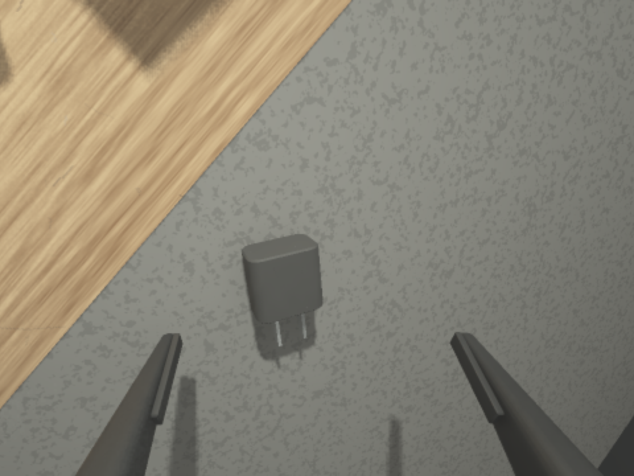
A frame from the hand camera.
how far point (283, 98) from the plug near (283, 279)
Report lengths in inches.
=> ~2.9in
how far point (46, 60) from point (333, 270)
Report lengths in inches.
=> ~5.6in
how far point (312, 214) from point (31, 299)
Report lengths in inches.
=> ~4.7in
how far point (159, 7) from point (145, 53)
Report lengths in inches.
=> ~0.6in
